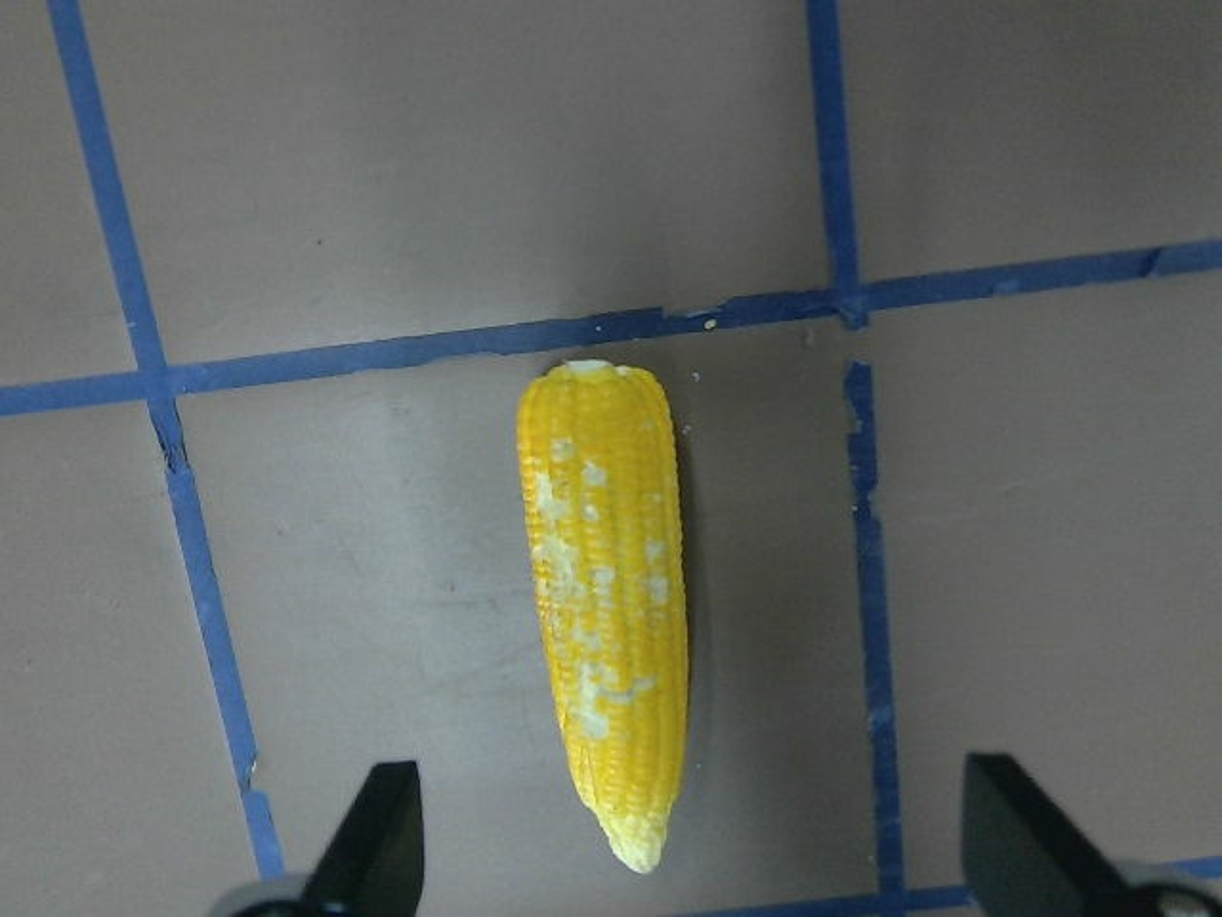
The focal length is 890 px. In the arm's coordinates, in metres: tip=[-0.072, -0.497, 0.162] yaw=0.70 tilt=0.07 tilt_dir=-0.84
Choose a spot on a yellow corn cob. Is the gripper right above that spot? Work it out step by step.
Yellow corn cob: at (596, 438)
Spot straight below the gripper: (658, 579)
Gap right in the picture ≈ -0.017 m
Gap up in the picture ≈ 0.045 m
Picture right, in the arm's axes = (cos(yaw), sin(yaw)) = (cos(0.70), sin(0.70)) = (0.765, 0.644)
Picture up, in the arm's axes = (-sin(yaw), cos(yaw)) = (-0.644, 0.765)
Move = gap right × picture right + gap up × picture up = -0.017 × (0.765, 0.644) + 0.045 × (-0.644, 0.765) = (-0.042, 0.023) m
Target = tip + move = (-0.072, -0.497) + (-0.042, 0.023) = (-0.114, -0.474) m
Length of the move = √((-0.042)² + 0.023²) = 0.048 m
Lined up (within 0.02 m)? 0.048 ≥ 0.02, so no
